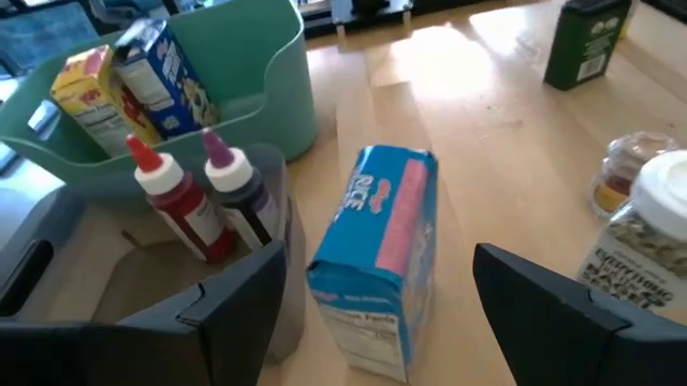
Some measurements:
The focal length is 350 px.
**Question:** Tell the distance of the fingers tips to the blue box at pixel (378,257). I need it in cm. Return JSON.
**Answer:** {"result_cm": 1.5}

